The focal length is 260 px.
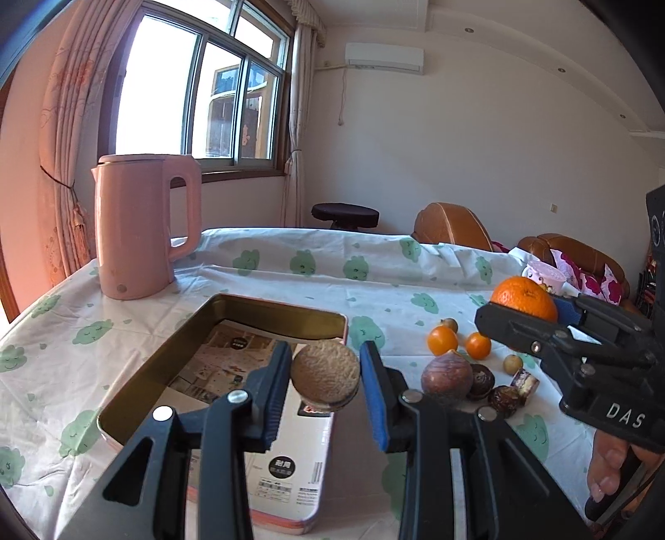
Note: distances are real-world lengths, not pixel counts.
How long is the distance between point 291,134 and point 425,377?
236.7 cm

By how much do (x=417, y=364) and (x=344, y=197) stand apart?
8.000ft

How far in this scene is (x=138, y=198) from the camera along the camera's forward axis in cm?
26.9

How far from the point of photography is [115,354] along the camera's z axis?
202mm

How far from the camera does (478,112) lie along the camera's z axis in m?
1.761

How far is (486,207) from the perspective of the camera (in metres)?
2.138

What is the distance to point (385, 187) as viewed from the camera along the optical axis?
92.98 inches

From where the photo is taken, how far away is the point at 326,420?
18.5 centimetres

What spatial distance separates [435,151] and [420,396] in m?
2.629

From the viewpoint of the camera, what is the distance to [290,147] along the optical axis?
2.132m

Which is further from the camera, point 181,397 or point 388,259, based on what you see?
point 388,259

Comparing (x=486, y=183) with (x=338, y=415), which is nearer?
(x=338, y=415)

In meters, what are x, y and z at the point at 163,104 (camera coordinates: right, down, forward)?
(-0.848, -0.946, 0.877)

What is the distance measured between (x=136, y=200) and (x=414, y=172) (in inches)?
97.15

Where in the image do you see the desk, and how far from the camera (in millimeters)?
(125, 316), 263 millimeters

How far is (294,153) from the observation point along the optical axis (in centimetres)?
212.8

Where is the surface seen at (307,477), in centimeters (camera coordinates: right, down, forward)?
(-1.2, 13.2, 13.6)

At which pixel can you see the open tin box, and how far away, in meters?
(233, 316), 0.277 meters

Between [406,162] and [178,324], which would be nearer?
[178,324]
